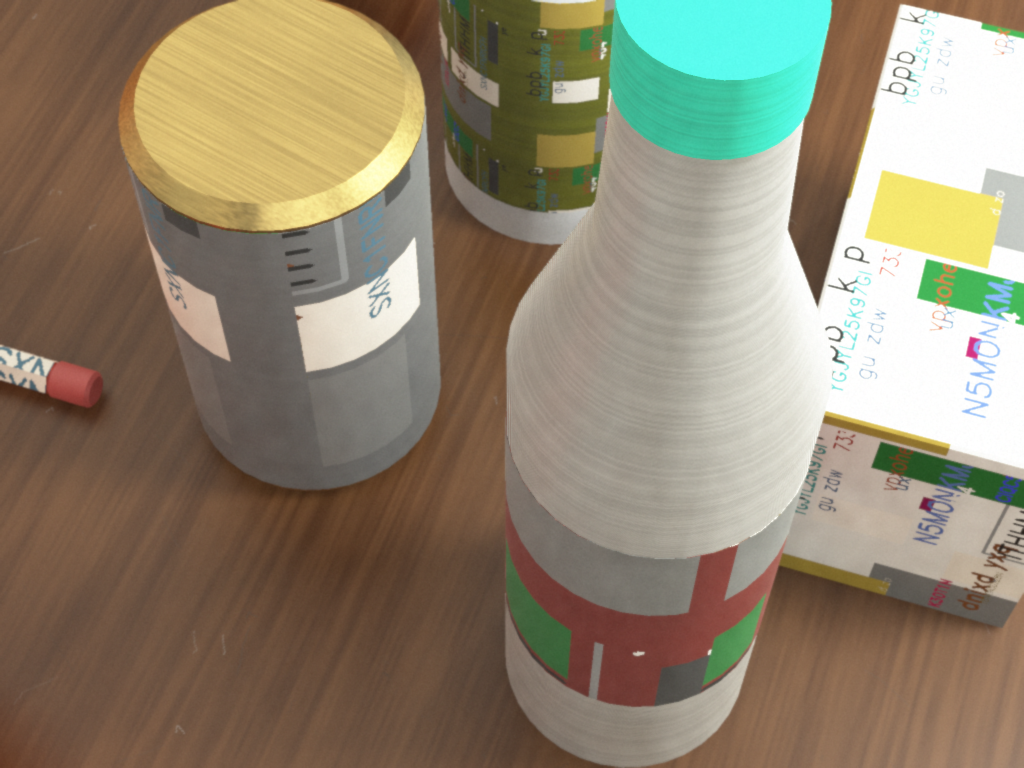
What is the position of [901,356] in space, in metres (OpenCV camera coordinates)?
(0.088, -0.006, 0.396)

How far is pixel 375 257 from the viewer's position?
386 millimetres

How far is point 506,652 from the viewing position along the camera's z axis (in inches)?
17.01

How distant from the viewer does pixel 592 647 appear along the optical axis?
0.370 m

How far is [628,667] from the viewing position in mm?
374

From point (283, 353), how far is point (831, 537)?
142 millimetres

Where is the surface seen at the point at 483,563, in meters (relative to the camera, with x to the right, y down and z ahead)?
(-0.007, 0.046, 0.455)

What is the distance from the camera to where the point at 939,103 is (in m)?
0.435

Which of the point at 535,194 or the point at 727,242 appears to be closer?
the point at 727,242

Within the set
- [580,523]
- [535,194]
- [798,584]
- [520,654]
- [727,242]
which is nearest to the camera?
[727,242]

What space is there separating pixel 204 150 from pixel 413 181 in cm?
4.5

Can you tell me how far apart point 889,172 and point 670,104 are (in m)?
0.192

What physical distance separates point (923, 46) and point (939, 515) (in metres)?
0.121

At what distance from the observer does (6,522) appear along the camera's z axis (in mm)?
460

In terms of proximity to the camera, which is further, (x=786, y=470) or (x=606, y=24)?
(x=606, y=24)

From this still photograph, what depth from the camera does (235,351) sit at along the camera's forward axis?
40.7 cm

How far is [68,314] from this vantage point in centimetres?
49.5
